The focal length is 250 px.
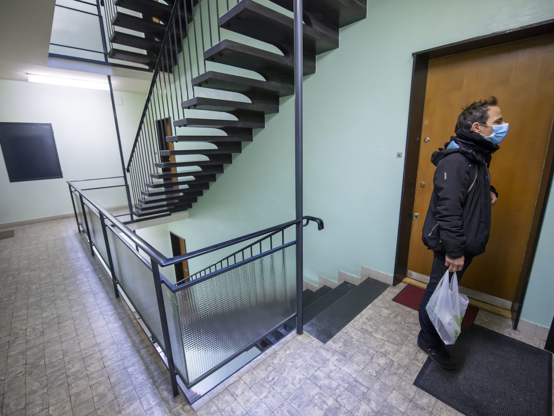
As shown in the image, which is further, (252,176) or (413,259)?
(252,176)

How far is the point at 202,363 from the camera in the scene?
1497 mm

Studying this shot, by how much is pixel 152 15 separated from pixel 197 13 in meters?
0.80

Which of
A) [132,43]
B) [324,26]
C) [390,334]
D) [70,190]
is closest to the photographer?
[390,334]

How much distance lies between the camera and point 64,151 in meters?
5.80

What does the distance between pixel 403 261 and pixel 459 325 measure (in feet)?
3.56

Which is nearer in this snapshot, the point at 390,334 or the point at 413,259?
the point at 390,334

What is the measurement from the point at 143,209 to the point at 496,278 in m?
4.60

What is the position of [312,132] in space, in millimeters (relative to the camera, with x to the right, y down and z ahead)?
(384, -809, 2729)

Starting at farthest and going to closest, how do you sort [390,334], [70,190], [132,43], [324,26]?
[70,190] > [132,43] > [324,26] > [390,334]

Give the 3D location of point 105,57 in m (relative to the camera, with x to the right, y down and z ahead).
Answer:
(-2.57, -2.25, 3.85)

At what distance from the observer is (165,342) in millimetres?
1428

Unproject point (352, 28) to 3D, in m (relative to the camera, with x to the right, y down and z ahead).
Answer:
(0.66, -1.58, 2.23)

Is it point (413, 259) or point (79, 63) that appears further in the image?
point (79, 63)

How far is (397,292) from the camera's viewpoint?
2318 mm

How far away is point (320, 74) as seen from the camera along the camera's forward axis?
8.31 ft

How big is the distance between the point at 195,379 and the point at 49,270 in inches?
123

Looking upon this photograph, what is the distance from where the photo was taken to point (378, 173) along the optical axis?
229cm

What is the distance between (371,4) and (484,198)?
5.94 ft

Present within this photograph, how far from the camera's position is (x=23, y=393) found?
5.33 ft

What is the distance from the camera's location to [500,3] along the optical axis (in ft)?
5.13

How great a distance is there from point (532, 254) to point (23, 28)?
17.2 feet

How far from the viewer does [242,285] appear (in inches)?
63.8
